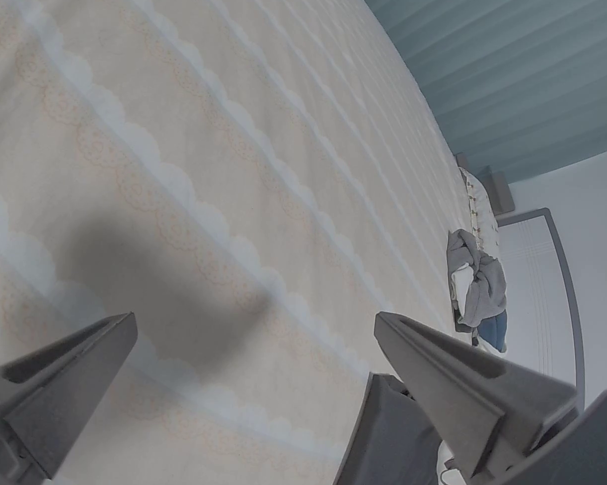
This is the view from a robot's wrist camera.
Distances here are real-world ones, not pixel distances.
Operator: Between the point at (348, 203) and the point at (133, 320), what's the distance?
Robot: 21.7 centimeters
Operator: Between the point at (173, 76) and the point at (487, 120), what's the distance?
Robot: 176.2 centimeters
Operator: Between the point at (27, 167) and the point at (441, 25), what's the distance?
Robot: 158.5 centimeters
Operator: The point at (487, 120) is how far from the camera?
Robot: 128.6 centimeters
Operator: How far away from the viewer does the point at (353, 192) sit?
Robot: 27.0 centimeters
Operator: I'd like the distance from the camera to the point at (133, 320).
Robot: 8.4 centimeters
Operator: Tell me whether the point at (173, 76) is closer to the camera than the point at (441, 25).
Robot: yes
